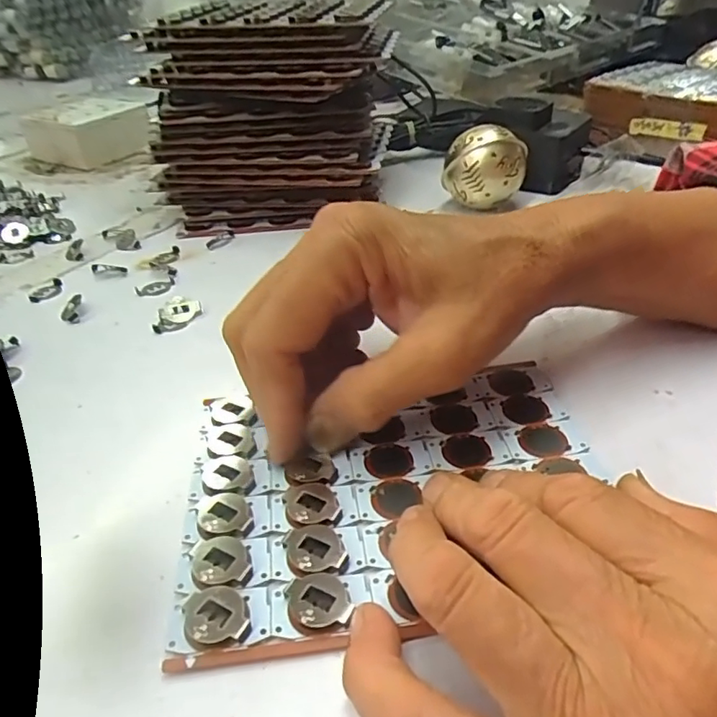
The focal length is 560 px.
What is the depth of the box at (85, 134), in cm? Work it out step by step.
Endpoints: (27, 145), (149, 120)
Actual size ≈ 12.2 cm
Apparent size = √((149 − 27)² + (145 − 120)²) = 125 px
Distance from the camera = focal length × actual size ÷ apparent size = 560 × 12.2 ÷ 125 = 54.7 cm
